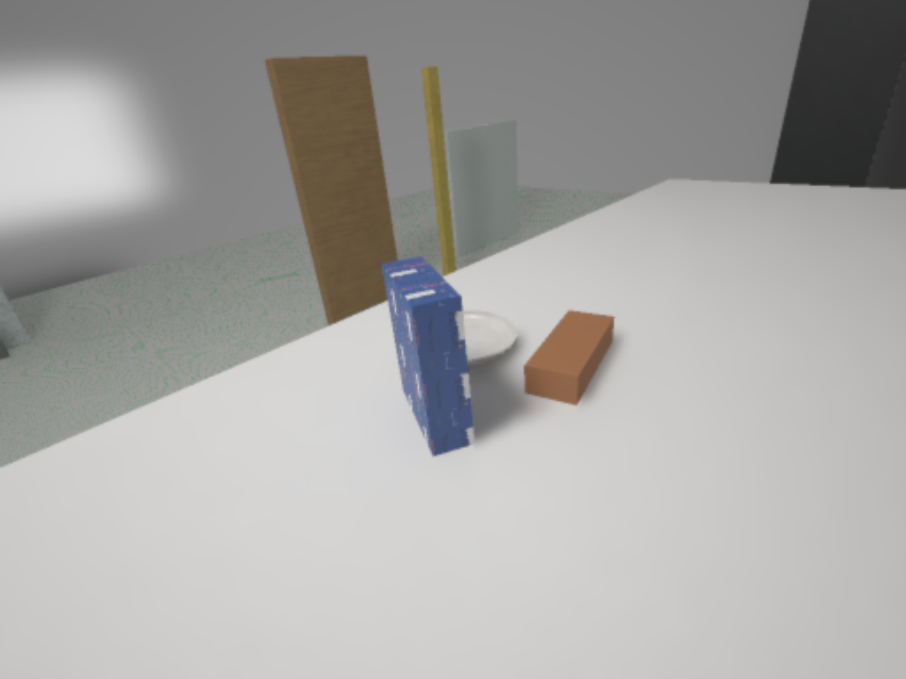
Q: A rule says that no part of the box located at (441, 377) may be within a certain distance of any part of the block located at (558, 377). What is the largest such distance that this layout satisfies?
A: Around 2.9 in
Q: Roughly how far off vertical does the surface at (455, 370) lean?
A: Around 0 degrees
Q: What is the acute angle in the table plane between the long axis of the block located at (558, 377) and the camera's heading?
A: Around 33 degrees
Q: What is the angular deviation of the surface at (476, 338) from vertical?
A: Around 90 degrees
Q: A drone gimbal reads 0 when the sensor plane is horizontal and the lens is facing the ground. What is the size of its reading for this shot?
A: Around 62 degrees
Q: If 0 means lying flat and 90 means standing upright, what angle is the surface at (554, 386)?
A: Around 90 degrees
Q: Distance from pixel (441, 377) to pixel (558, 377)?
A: Around 5.2 in
